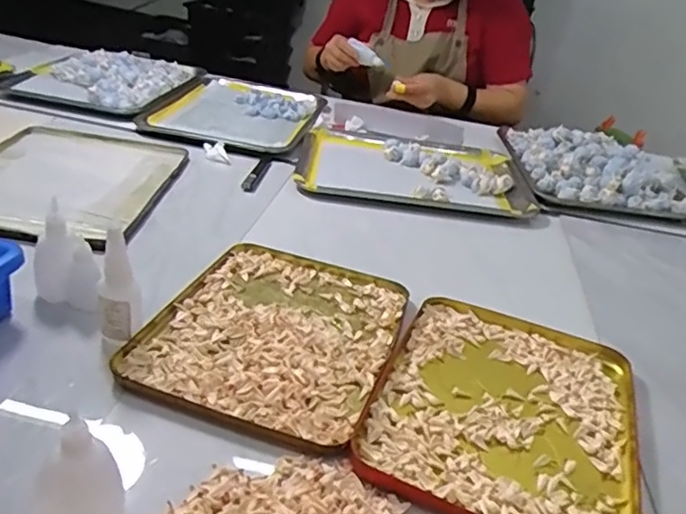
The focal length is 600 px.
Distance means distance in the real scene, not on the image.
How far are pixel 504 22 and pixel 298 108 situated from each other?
0.515 m

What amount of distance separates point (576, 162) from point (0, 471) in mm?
882

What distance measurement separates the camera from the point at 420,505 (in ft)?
1.322

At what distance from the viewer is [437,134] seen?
1.162 m

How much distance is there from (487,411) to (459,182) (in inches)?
19.43

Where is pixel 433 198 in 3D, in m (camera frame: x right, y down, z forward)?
(0.126, -0.082, 0.836)

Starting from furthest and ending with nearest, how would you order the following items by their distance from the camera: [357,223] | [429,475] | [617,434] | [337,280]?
1. [357,223]
2. [337,280]
3. [617,434]
4. [429,475]

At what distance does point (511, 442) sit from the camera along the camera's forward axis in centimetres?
46.5

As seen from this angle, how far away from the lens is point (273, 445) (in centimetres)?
42.8

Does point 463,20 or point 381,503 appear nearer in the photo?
point 381,503

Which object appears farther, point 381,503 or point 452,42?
point 452,42

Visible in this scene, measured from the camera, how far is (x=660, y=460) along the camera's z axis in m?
0.470

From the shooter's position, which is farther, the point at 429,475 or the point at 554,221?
the point at 554,221

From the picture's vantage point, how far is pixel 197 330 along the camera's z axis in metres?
0.530

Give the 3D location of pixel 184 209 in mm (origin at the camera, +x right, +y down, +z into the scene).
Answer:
(-197, -59, 743)

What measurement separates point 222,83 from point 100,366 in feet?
2.650

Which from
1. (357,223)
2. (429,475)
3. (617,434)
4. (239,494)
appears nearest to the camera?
(239,494)

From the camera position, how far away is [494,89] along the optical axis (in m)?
1.311

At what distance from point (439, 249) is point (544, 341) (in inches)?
10.57

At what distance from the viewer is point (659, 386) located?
0.545m

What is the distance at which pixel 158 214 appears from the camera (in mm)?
719

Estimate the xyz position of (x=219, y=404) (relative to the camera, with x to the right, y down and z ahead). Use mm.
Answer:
(-94, 112, 454)

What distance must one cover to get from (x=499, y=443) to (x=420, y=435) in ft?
0.207
